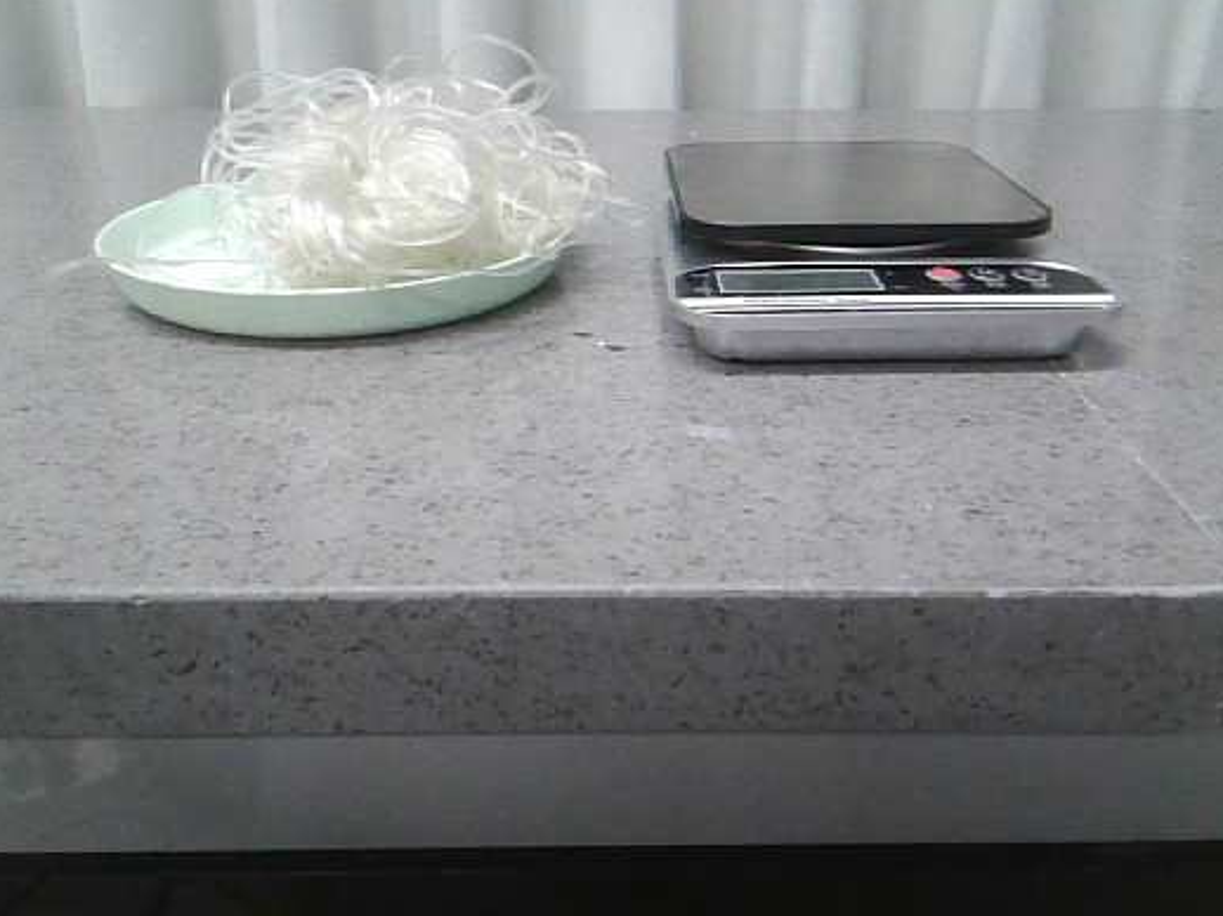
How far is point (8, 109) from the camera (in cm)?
87.4
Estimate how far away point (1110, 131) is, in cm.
90.8
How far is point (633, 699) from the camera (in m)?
0.268
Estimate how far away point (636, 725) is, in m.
0.271
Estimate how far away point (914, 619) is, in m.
0.260
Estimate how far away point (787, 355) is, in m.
0.373
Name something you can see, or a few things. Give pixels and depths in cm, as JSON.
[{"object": "white vermicelli noodle bundle", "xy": [449, 161], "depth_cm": 39.6}, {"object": "black silver kitchen scale", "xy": [789, 251], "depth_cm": 42.0}]
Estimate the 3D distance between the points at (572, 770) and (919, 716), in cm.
8.9
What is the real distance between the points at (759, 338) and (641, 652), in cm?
13.3
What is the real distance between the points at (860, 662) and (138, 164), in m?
0.775
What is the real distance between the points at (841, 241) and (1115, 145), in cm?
61.1
